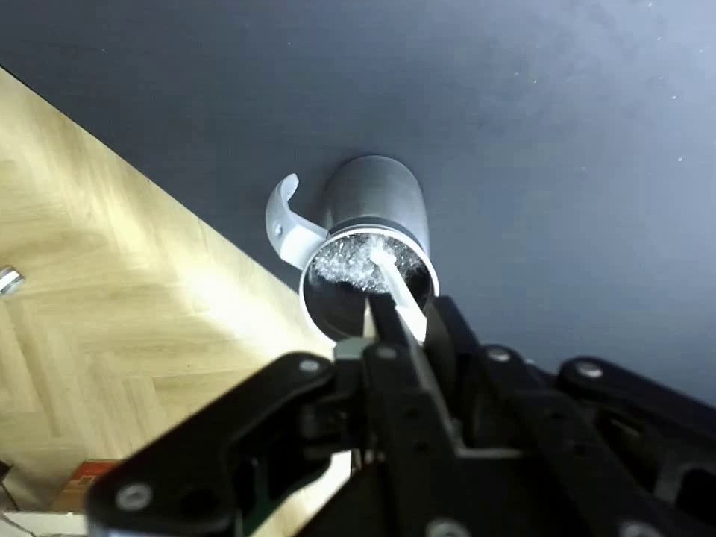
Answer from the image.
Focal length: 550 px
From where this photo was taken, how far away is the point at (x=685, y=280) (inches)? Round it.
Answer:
Approximately 22 inches.
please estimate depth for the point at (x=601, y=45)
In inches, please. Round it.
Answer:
Approximately 19 inches.
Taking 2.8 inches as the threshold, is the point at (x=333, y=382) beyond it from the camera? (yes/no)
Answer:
Yes.
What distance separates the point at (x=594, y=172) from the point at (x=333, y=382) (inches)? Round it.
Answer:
Approximately 19 inches.
